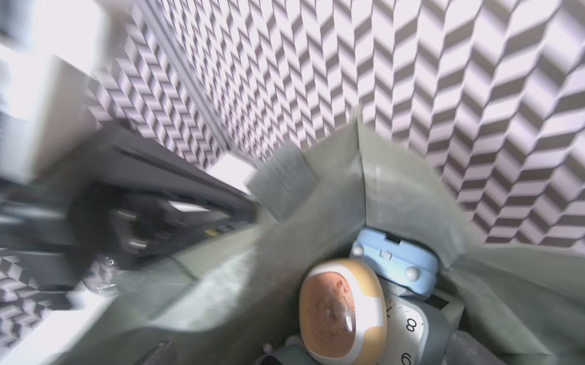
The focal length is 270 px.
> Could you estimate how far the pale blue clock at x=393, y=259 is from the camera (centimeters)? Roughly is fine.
about 20 cm
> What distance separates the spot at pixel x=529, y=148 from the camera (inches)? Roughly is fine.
about 10 in
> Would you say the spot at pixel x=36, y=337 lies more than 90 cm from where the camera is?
no
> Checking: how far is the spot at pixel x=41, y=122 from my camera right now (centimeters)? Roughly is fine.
about 11 cm
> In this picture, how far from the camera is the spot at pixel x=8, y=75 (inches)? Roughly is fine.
about 4 in
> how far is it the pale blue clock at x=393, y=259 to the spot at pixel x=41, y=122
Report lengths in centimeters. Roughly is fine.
about 21 cm
